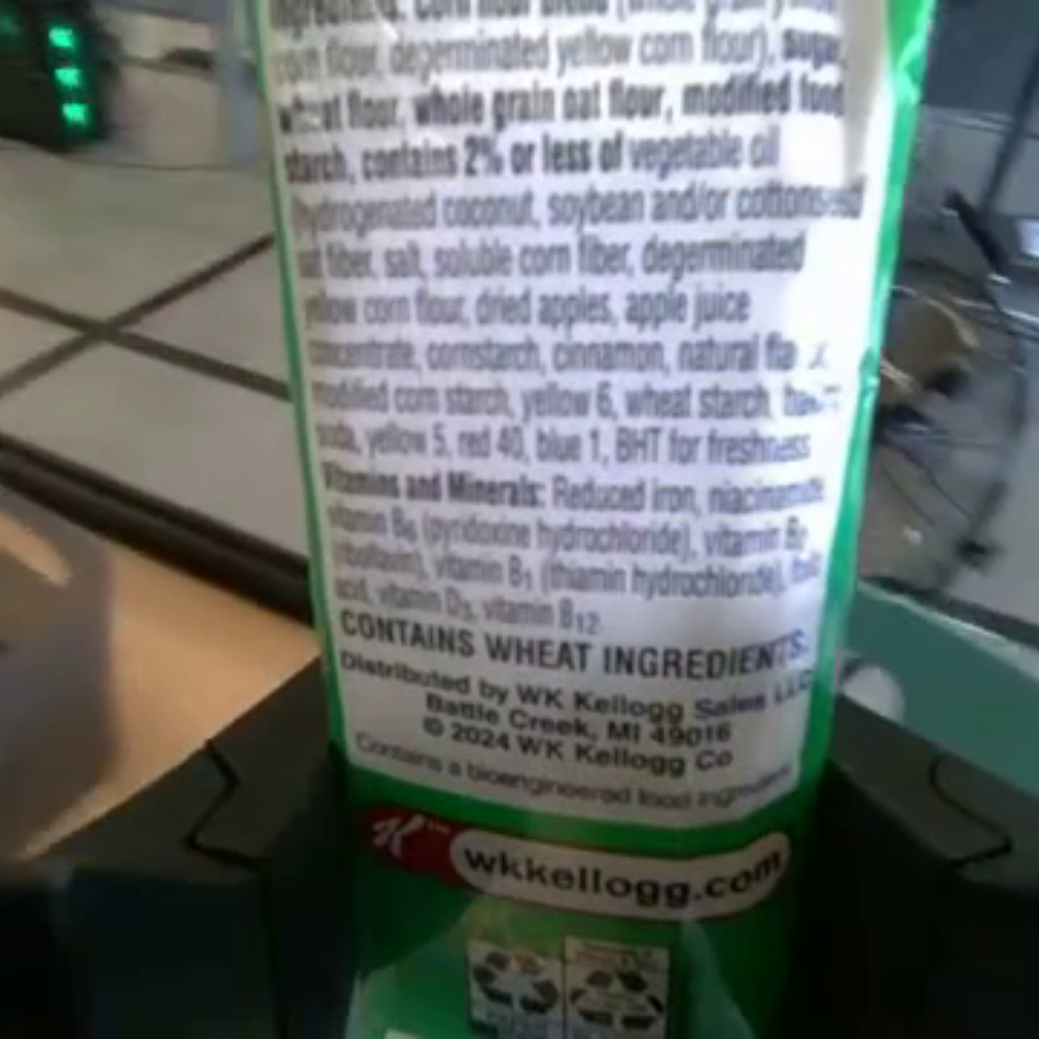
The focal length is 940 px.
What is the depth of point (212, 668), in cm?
37.2
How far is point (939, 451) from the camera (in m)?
1.409
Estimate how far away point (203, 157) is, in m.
3.318
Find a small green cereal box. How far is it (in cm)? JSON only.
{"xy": [584, 494], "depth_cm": 6.3}
